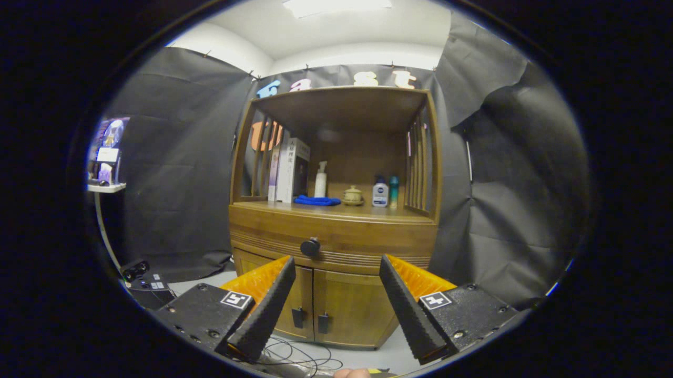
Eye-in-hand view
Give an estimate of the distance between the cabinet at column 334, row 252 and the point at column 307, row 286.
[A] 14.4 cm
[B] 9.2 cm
[A]

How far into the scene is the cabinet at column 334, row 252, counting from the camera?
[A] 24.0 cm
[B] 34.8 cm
[B]

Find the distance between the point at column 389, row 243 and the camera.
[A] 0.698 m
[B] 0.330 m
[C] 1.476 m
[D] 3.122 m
[B]

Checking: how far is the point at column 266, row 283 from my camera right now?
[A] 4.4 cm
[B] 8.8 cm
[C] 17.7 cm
[B]

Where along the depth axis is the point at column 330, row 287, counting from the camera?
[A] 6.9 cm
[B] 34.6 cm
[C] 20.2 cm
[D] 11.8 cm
[B]

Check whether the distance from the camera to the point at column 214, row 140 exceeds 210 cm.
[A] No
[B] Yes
[A]

